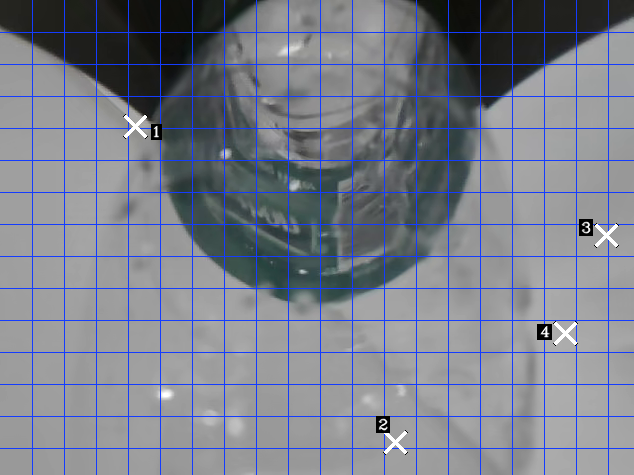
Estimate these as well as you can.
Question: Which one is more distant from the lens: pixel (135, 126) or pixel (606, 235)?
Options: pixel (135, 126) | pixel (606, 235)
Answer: pixel (135, 126)

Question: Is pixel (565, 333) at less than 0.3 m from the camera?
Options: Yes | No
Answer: No

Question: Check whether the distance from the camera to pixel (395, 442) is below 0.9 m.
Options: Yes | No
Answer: Yes

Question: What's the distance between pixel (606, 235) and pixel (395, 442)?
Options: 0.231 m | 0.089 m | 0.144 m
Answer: 0.231 m

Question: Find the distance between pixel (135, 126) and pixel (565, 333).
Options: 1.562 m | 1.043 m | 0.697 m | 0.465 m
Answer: 0.465 m

